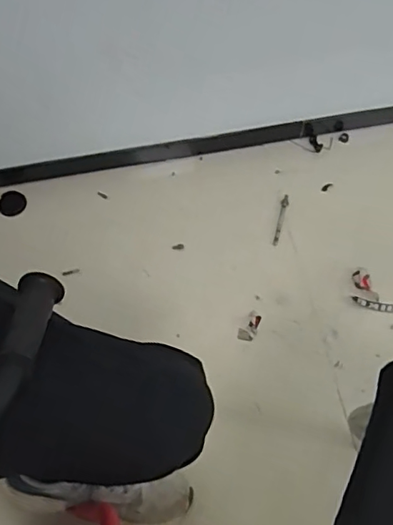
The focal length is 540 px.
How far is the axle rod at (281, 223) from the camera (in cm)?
105.8
